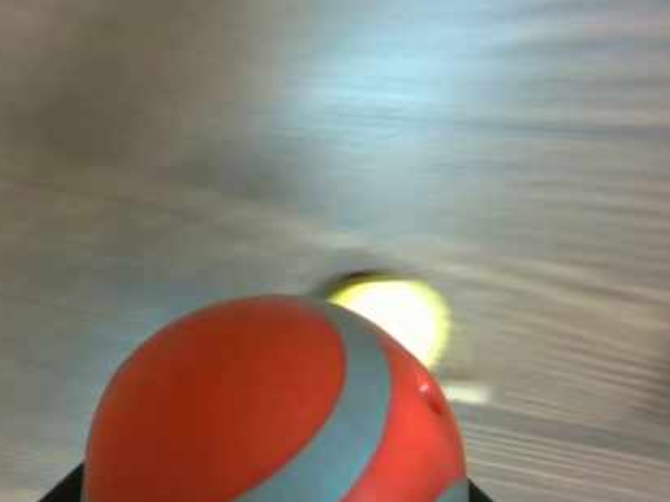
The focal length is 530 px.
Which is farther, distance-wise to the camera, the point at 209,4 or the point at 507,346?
the point at 507,346

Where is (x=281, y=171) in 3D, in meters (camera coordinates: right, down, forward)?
(-0.020, -0.030, 0.197)

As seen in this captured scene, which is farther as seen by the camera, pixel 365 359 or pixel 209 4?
pixel 209 4

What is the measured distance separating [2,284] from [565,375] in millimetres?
242

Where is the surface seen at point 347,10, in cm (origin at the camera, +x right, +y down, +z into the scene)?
(0.4, -8.2, 18.2)

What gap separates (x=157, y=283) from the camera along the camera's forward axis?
0.670 feet

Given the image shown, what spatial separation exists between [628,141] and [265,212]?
13.9cm

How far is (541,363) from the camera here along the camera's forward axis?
0.239m

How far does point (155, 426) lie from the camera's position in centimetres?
6.2

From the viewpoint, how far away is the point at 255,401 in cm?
6.1

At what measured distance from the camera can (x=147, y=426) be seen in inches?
2.45

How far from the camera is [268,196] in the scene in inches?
7.84

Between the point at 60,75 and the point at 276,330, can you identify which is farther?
the point at 60,75

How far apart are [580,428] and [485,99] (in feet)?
0.521

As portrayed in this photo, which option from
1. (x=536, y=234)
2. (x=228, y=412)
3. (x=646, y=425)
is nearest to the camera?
(x=228, y=412)

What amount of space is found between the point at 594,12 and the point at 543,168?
0.055m

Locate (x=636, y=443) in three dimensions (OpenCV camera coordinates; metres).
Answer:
(0.141, 0.090, 0.259)

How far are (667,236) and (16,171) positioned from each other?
25.6 centimetres

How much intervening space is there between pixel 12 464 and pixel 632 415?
28.6cm

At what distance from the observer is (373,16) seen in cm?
18.4

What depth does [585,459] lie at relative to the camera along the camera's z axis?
25.9 centimetres

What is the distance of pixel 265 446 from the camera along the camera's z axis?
0.194 feet

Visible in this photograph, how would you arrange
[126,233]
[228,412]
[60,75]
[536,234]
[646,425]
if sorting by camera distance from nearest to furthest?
[228,412] < [60,75] < [126,233] < [536,234] < [646,425]
